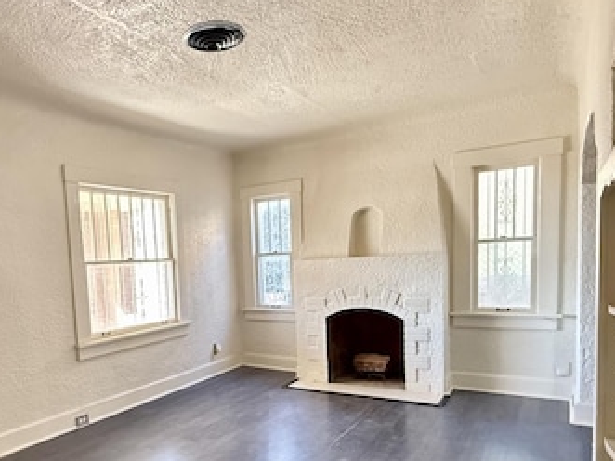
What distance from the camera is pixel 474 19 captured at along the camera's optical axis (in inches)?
117

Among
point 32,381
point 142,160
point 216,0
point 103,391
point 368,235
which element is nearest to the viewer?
point 216,0

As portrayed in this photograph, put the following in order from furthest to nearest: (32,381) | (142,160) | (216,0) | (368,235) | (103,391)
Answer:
1. (368,235)
2. (142,160)
3. (103,391)
4. (32,381)
5. (216,0)

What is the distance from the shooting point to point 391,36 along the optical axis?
3.04 m

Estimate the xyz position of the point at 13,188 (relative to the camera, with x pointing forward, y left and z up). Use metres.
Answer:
(3.24, 2.05, 0.30)

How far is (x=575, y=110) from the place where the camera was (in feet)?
15.0

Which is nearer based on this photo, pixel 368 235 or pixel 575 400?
pixel 575 400

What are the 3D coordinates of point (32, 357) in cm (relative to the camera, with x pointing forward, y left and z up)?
(321, 197, -90)

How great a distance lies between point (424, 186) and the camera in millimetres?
4892

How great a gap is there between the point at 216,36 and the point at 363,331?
3.55m

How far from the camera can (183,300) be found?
15.9 feet

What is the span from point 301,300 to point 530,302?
192 cm

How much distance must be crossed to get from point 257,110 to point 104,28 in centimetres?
179

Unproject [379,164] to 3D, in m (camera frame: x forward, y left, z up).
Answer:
(5.13, -0.60, 0.57)

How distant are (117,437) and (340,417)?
1.74 metres

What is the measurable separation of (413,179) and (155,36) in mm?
2923

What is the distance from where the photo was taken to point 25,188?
131 inches

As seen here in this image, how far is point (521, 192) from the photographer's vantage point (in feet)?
15.6

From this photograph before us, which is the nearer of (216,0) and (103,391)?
(216,0)

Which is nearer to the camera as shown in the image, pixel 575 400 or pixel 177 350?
pixel 575 400

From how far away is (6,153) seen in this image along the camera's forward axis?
3220 mm

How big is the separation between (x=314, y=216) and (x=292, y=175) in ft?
1.85

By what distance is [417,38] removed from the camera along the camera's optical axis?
3.12m
